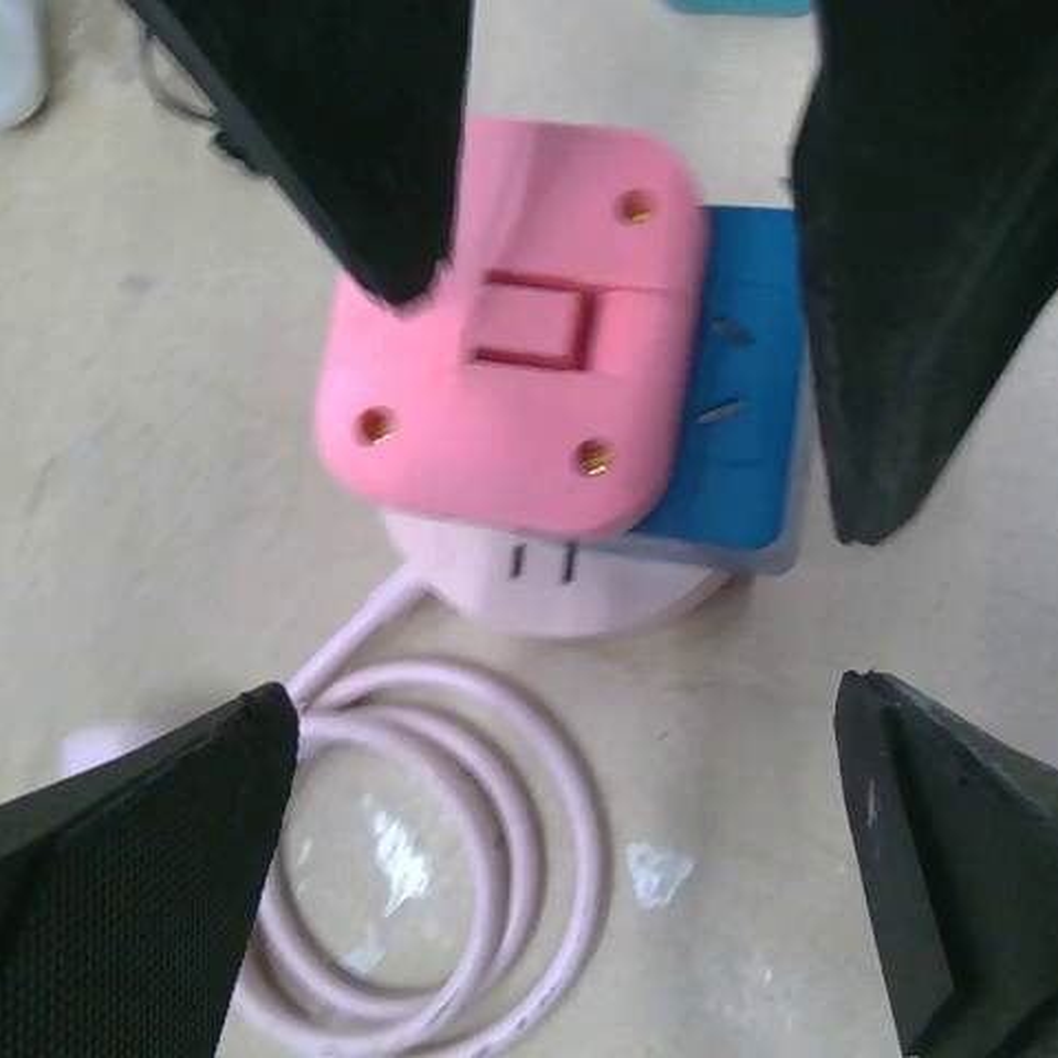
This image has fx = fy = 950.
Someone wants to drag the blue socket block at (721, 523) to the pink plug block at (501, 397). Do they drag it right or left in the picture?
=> left
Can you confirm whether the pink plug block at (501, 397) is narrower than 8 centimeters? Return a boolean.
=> true
